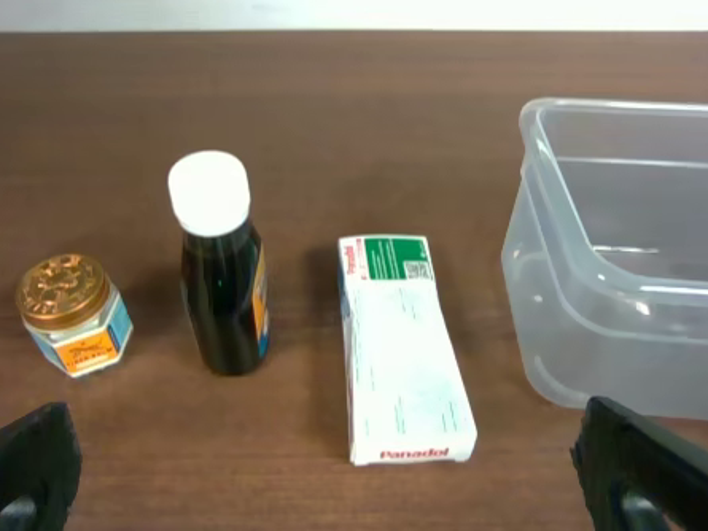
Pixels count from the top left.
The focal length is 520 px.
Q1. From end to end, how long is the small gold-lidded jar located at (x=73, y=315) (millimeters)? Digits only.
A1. 59

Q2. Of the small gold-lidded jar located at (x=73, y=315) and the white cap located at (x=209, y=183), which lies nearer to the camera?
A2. white cap

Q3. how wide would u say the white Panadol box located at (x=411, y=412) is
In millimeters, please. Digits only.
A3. 49

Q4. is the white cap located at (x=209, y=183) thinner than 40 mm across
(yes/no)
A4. Yes.

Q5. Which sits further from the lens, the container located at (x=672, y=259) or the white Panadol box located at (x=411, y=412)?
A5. container

